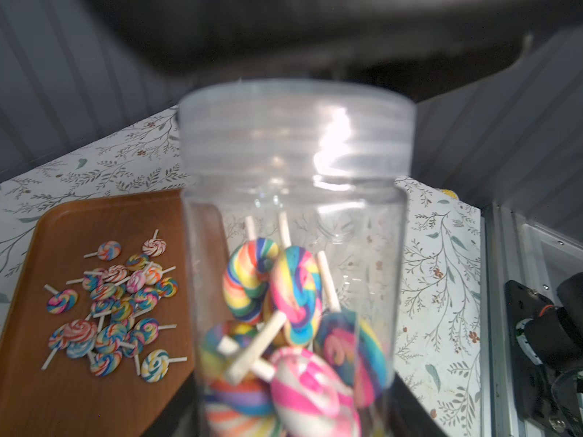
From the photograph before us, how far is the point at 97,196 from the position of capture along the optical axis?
14.86 inches

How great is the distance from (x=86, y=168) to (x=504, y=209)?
2.715 feet

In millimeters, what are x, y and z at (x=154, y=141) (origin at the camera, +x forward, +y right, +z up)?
(480, -269, 142)

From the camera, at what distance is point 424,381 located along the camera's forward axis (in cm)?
29.8

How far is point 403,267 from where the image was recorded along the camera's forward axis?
1.307ft

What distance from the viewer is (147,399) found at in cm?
23.9

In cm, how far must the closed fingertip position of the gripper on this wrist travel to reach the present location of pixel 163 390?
22.6

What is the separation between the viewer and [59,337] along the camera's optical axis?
0.251 metres

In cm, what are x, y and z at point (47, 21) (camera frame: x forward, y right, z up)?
(33.9, -34.1, 25.8)

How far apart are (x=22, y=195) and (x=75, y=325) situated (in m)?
0.239

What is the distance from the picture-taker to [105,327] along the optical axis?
10.50 inches

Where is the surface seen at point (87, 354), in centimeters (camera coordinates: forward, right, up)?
(25.0, -20.9, -13.1)

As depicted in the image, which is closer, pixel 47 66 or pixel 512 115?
pixel 47 66

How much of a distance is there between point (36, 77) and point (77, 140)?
0.102 m

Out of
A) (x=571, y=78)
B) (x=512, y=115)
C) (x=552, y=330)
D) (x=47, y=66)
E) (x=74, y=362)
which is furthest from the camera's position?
(x=512, y=115)

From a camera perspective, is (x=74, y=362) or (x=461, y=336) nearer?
(x=74, y=362)

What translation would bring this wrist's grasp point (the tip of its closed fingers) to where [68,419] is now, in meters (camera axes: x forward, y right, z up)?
(0.125, -0.201, -0.120)

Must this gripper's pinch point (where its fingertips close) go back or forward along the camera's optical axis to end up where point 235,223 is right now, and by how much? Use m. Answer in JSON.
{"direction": "back", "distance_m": 0.039}

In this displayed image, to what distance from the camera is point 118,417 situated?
0.227m

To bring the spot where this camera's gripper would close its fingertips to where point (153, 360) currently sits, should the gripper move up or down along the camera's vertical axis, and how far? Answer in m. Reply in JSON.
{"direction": "down", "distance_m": 0.089}

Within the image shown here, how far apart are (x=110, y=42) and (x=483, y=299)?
2.400ft

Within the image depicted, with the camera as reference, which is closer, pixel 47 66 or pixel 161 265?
pixel 161 265

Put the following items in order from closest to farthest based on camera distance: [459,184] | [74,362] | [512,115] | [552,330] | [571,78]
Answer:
[74,362] → [552,330] → [571,78] → [512,115] → [459,184]

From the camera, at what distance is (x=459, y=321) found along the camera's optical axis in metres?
0.356

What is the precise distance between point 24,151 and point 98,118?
0.120 metres

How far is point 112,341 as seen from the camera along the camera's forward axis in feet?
0.836

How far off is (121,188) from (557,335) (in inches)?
24.89
